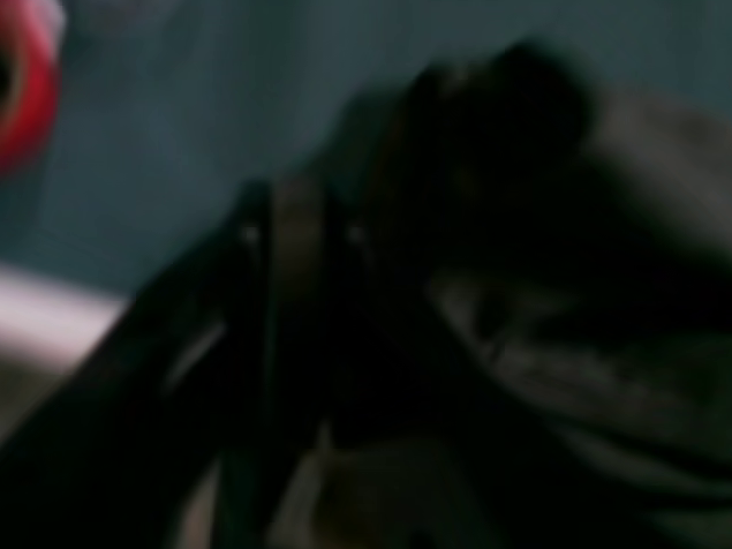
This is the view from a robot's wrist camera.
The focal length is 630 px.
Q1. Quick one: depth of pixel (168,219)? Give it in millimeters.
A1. Around 184 millimeters.

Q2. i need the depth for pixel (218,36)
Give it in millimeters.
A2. Around 188 millimeters.

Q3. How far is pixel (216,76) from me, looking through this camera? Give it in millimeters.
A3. Around 187 millimeters.

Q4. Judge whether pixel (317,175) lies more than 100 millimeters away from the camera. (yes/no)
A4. Yes.

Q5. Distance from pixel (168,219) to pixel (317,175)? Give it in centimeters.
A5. Around 4.7 centimeters.

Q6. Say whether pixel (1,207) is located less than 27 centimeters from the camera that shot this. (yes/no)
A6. Yes.

